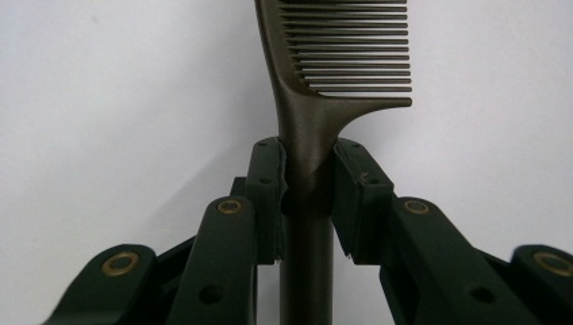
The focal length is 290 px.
[request] Need depth of the dark comb located at <325, 102> from the camera. Measure in m.
[reply] 0.090
[request] What's the camera depth reading for the surface at <158, 67>? Measure in m.
[reply] 0.140
[request] Compute the depth of the surface at <7, 240> in camera coordinates. Measure in m.
[reply] 0.125
